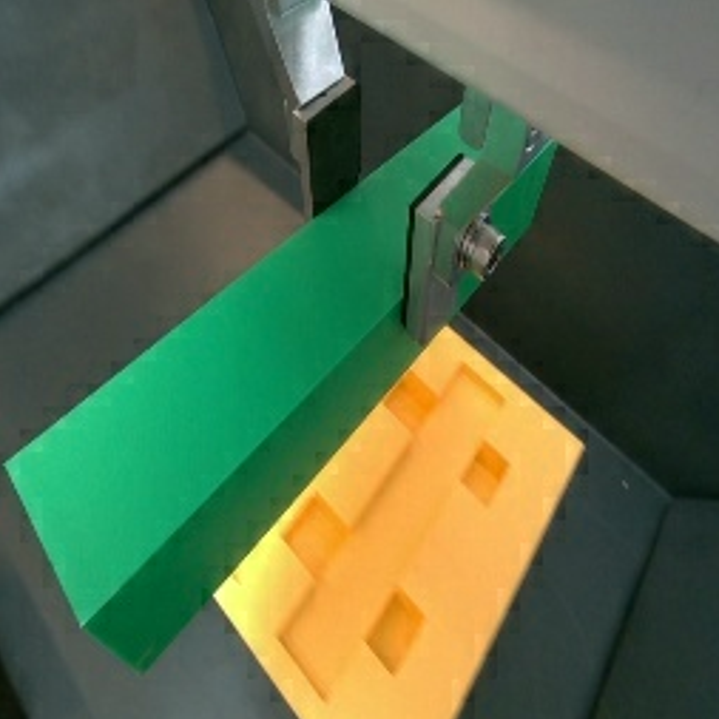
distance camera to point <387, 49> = 38 cm
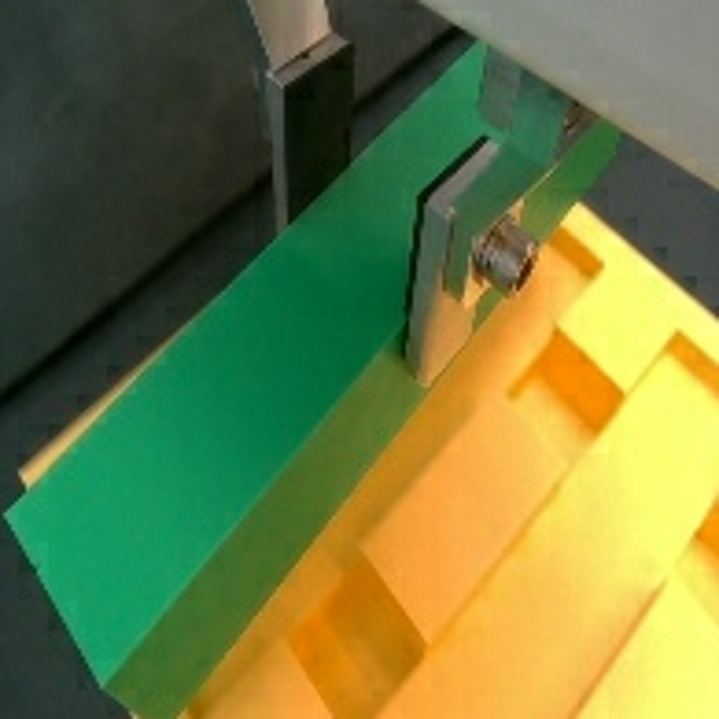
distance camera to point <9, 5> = 27 cm
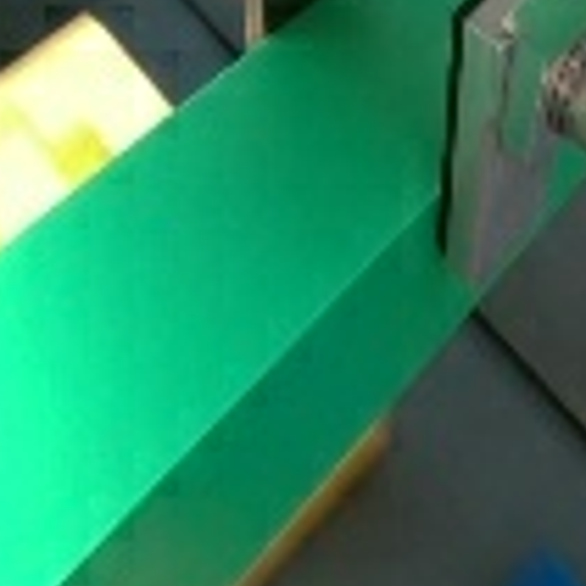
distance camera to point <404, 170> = 14 cm
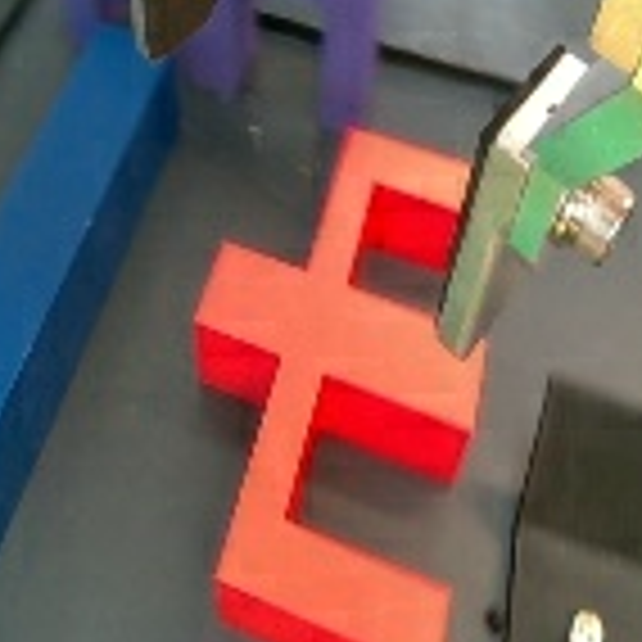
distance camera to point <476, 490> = 26 cm
